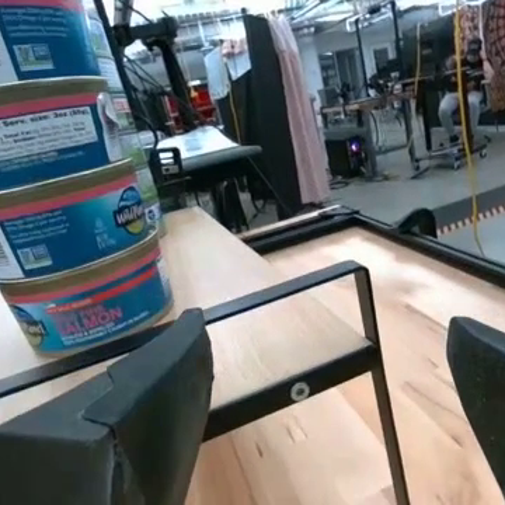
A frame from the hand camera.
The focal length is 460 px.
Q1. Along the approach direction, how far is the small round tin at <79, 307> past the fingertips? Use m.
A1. 0.097

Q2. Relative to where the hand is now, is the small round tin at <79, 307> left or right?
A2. left

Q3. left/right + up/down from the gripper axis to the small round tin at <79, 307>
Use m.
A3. 0.112 to the left; 0.043 down

